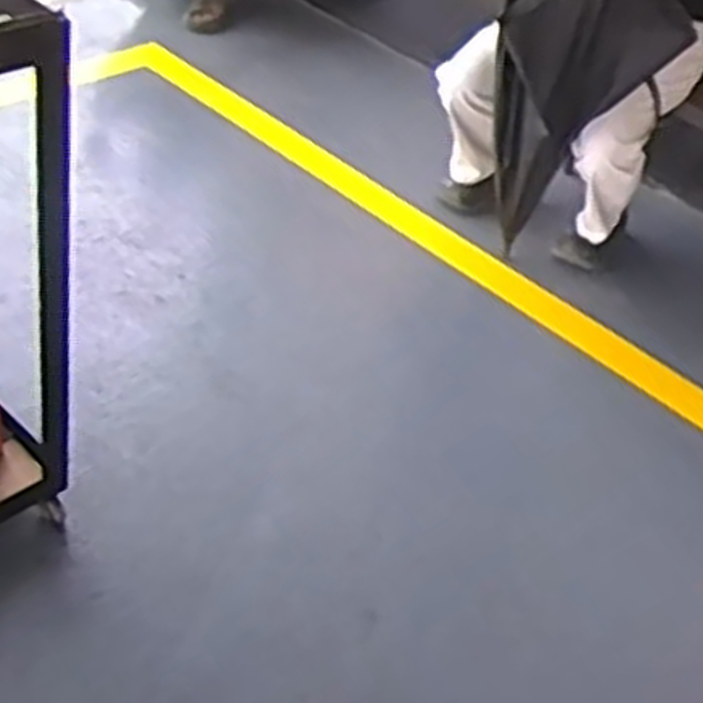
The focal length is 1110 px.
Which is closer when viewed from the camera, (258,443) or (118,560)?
(118,560)

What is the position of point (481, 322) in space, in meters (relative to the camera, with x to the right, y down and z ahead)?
(0.249, -0.056, 2.163)

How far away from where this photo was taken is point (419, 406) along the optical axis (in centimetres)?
198.2

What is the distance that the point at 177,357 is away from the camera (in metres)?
1.955

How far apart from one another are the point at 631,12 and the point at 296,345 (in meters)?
0.838

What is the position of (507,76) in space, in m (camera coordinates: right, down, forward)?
(0.280, -0.496, 2.025)

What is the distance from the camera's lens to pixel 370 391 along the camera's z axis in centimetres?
199.4

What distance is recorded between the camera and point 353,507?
1804 mm

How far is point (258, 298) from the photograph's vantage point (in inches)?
84.37

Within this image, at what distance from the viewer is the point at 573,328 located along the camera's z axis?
7.343 feet

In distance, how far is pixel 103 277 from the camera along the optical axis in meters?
2.081

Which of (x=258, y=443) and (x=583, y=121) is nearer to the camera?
(x=258, y=443)

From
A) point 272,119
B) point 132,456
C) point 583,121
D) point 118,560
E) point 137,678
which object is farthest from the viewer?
point 272,119

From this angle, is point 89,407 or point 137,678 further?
point 89,407

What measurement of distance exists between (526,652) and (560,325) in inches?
30.17

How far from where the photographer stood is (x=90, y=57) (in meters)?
2.689

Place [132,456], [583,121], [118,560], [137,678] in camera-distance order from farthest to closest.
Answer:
[583,121], [132,456], [118,560], [137,678]

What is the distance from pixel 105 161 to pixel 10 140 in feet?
0.723

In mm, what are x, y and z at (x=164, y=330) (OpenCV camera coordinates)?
(-339, -38, 1995)

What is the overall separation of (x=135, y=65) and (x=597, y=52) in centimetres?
123.3

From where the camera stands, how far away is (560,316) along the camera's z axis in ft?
7.409

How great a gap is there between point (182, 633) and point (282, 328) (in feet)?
2.385

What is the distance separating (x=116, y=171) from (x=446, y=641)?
1300 mm
